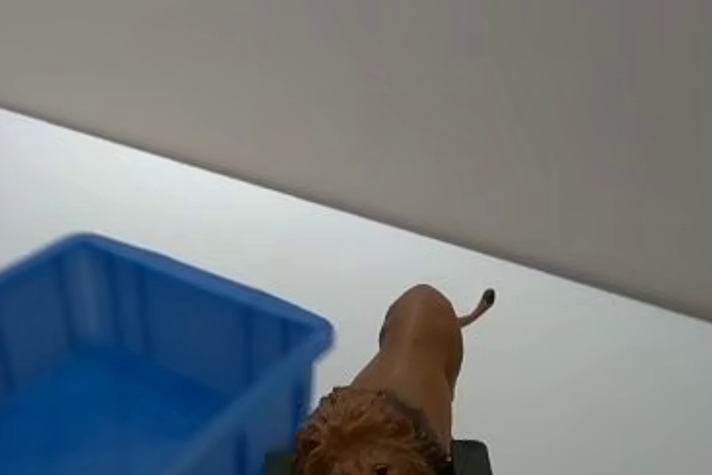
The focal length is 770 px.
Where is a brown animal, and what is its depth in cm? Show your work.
Pixel: (378, 440)
Edges: (316, 412), (450, 446)
Span in pixels = sqrt((450 - 316)^2 + (446 - 412)^2) = 138 px
True span ≈ 2.9 cm
Depth = focal length * true span / span in pixels = 770 * 2.9 / 138 = 16.2 cm
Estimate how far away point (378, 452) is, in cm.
15.4
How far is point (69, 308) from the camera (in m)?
0.441
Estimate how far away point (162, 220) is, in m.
0.605
